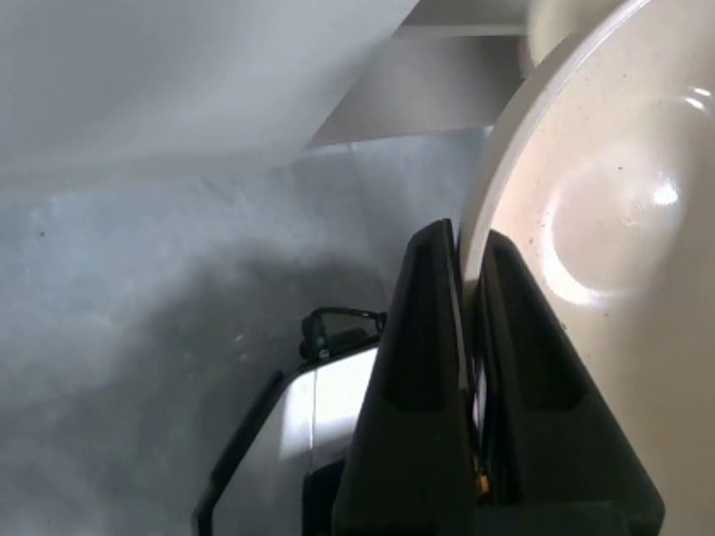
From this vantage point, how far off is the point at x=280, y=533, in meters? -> 0.54 m
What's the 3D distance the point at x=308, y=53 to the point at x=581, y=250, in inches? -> 11 in
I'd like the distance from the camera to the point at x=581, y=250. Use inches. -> 6 in
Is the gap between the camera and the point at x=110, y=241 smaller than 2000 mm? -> yes
